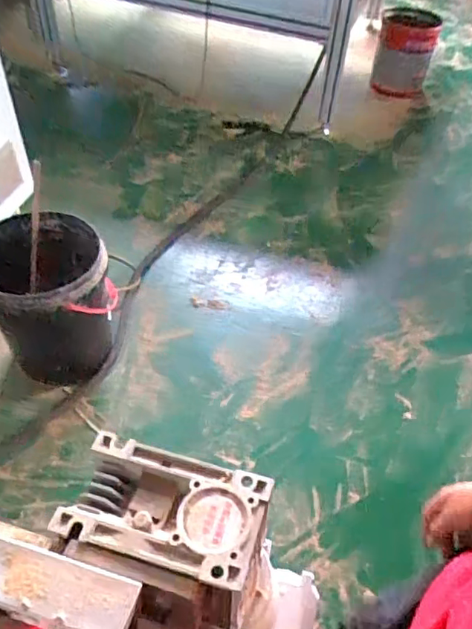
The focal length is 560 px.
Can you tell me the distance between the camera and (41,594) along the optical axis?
0.358m

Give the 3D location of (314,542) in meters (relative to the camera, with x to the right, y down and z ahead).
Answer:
(0.200, 0.578, 1.371)

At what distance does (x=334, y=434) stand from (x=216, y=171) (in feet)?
5.354

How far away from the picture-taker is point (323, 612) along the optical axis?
1.290 m

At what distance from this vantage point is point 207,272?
222.9cm

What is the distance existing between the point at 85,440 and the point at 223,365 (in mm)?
508

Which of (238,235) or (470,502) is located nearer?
(470,502)

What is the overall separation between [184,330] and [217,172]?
1.138 metres

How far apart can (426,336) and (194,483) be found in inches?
68.90

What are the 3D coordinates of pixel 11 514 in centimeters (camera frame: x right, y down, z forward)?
(-58.2, 51.9, 143.4)

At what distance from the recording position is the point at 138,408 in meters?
1.686

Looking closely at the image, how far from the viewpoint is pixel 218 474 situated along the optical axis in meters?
0.419

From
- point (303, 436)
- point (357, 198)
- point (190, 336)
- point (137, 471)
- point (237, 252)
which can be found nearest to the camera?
point (137, 471)

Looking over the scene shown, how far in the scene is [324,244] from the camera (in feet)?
8.426

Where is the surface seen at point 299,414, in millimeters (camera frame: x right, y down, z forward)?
(199, 313, 1709)

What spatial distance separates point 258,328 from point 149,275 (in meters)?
0.467

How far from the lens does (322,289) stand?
2189 millimetres

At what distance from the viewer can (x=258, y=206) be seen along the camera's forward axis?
2.800m

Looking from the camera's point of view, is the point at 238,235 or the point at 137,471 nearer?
the point at 137,471

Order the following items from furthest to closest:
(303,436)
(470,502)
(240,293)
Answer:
(240,293) → (303,436) → (470,502)

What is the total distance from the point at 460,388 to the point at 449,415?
0.114m

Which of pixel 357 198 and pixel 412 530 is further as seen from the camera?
pixel 357 198

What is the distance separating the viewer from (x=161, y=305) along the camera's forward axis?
2.027m
